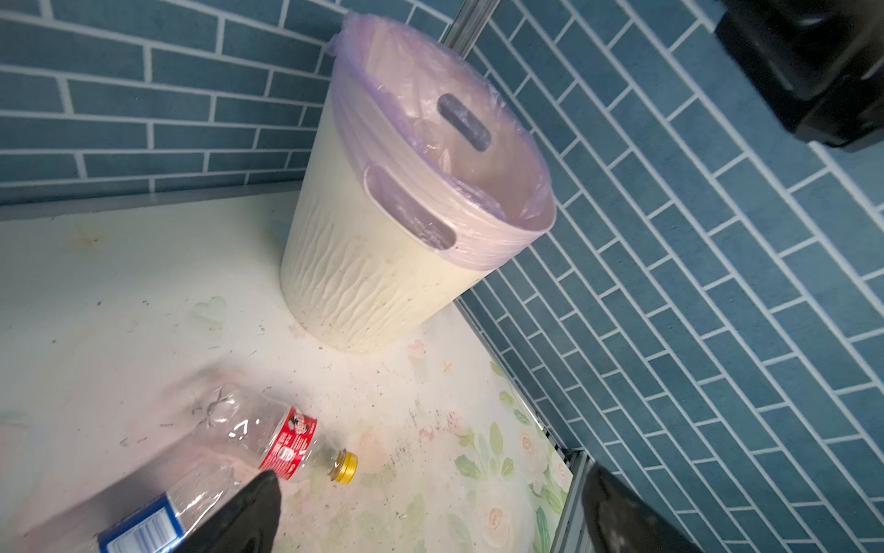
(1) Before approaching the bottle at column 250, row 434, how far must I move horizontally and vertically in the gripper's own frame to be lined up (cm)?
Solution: 19 to the left, then 17 down
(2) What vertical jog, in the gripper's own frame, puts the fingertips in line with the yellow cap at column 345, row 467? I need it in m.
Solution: 0.22 down
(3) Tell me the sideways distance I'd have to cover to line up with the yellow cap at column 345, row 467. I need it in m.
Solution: 0.09 to the left
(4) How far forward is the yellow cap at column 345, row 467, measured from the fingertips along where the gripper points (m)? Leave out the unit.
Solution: 0.17
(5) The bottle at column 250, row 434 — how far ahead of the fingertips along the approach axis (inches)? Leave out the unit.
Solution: 7
